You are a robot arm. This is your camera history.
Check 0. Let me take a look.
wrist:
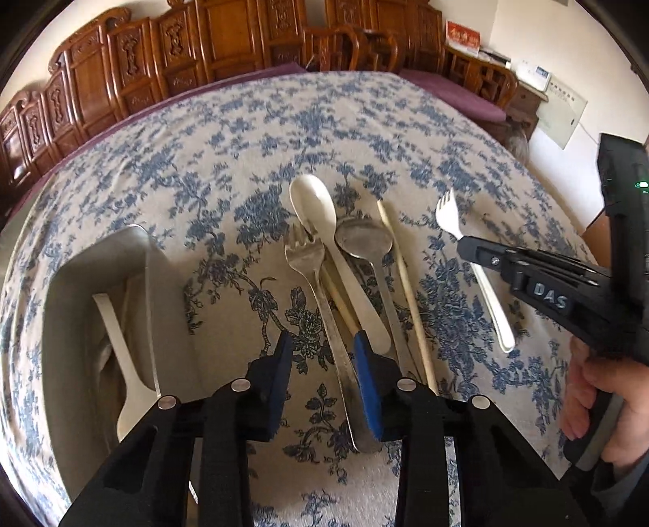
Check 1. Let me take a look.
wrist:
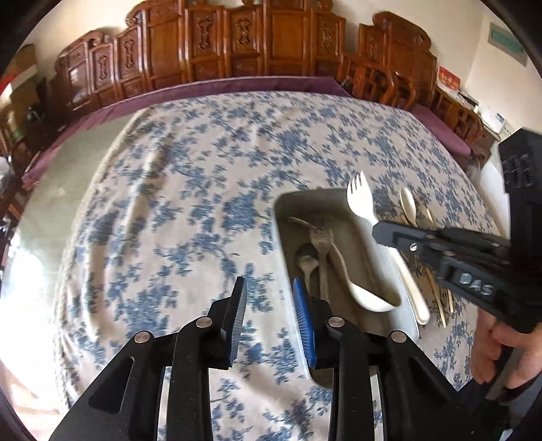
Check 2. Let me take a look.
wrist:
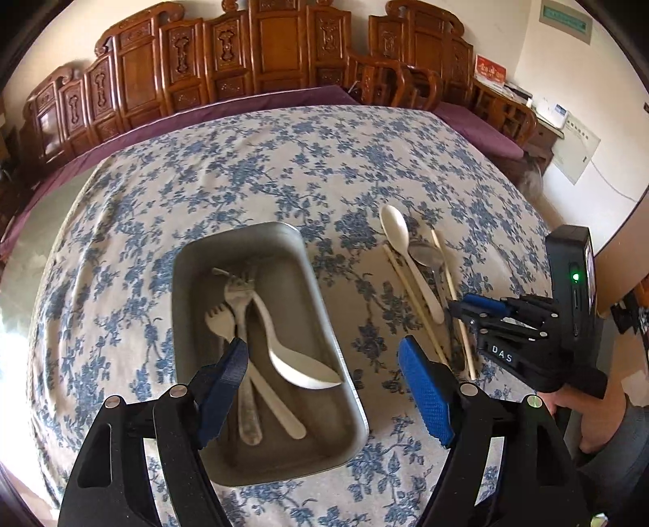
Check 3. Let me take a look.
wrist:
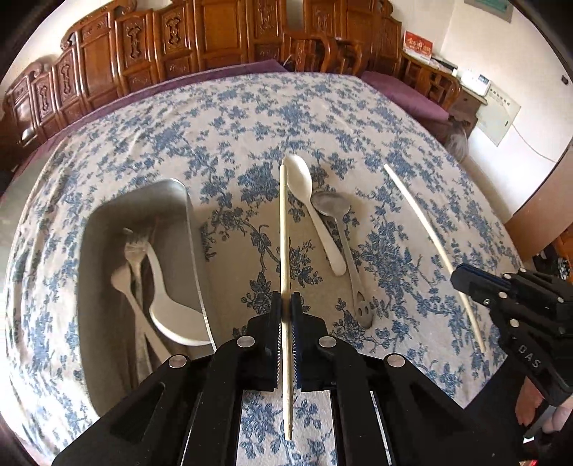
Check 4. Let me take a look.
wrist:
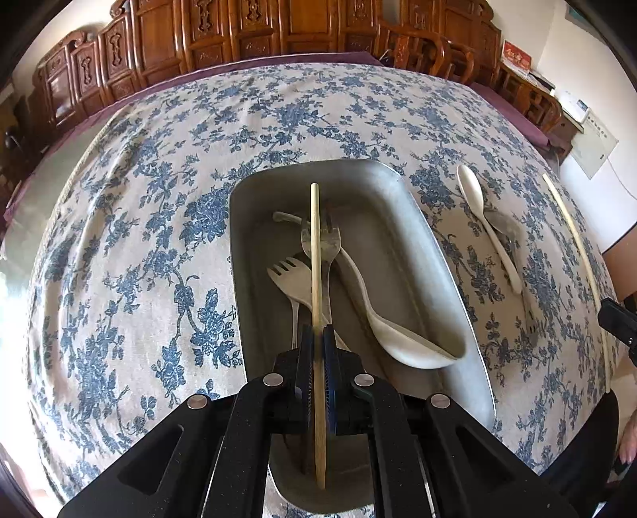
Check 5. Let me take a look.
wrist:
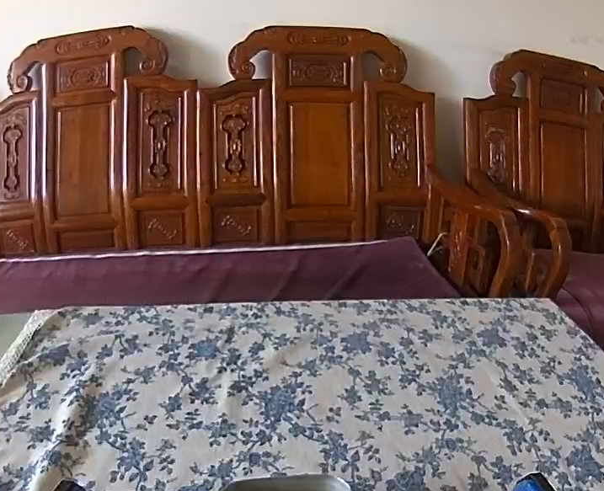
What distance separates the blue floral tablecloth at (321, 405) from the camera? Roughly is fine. I'd say 64 centimetres.
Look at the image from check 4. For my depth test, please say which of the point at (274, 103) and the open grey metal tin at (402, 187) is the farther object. The point at (274, 103) sits farther back.
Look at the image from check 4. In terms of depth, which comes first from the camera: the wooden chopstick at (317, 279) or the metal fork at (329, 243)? The wooden chopstick, it seems.
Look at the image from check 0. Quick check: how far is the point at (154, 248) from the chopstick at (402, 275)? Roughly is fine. Roughly 17 centimetres in a straight line.
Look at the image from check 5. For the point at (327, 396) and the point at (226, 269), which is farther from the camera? Farther: the point at (226, 269)
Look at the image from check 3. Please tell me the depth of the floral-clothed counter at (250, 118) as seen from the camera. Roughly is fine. I'd say 34 centimetres.
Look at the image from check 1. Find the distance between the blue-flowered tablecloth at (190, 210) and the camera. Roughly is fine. Looks like 28 centimetres.
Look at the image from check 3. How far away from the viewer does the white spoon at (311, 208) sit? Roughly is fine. The camera is 24 centimetres from the white spoon at (311, 208).
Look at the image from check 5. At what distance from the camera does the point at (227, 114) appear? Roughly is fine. Its depth is about 149 centimetres.
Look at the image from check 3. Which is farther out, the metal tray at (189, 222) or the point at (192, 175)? Probably the point at (192, 175).
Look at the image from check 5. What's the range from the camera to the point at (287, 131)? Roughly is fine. It's about 150 centimetres away.
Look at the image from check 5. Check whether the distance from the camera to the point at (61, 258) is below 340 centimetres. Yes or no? Yes
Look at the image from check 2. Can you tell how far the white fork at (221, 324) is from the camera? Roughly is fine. About 20 centimetres.
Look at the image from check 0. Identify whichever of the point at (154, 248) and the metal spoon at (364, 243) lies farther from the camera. The metal spoon at (364, 243) is deeper.
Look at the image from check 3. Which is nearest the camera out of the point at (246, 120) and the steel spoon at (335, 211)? The steel spoon at (335, 211), it seems.
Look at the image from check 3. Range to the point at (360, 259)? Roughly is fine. Depth: 22 centimetres.
